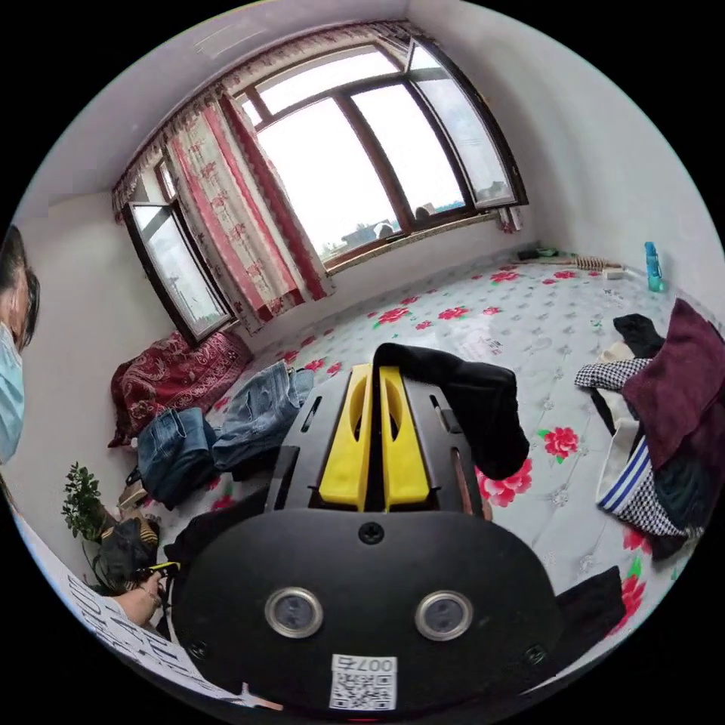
Between the surface at 229,315 and the surface at 203,488, the one lying at greater depth is the surface at 229,315.
The depth of the surface at 243,415 is 2 ft.
The straight-line distance between the surface at 427,204 and the surface at 243,415 is 7 ft.
